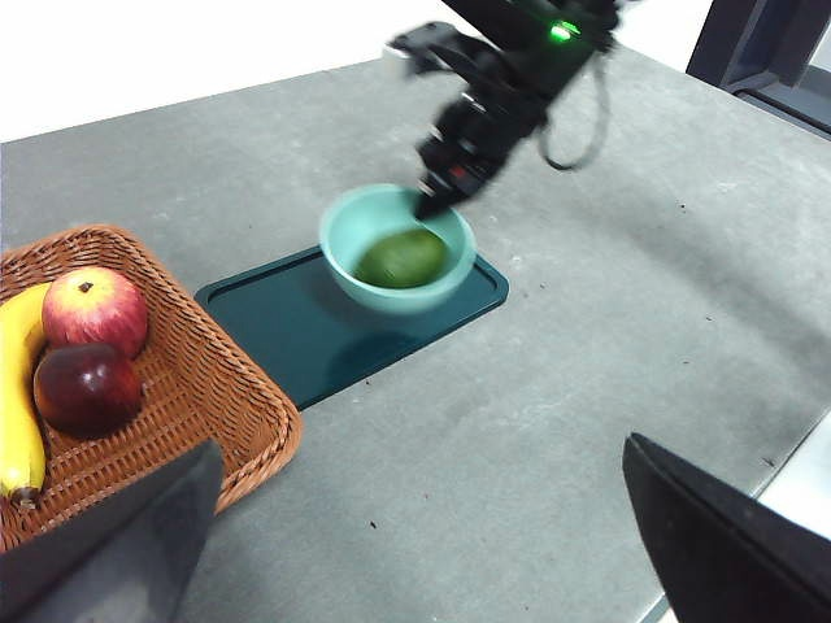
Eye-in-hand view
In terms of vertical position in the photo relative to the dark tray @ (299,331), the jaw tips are further down.
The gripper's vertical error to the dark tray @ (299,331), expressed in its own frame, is 0.12 metres down.
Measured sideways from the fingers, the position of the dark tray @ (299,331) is 0.11 metres left.
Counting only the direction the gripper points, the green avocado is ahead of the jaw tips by 0.38 metres.
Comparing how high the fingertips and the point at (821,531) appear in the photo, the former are higher.
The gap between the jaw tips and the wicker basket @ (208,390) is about 0.35 metres.
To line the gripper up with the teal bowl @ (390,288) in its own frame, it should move 0.03 metres left and 0.08 metres down.
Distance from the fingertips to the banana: 0.39 metres.
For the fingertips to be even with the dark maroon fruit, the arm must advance 0.24 metres.
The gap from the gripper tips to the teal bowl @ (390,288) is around 0.38 metres.
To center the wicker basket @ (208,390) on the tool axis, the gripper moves 0.16 metres left and 0.13 metres down.
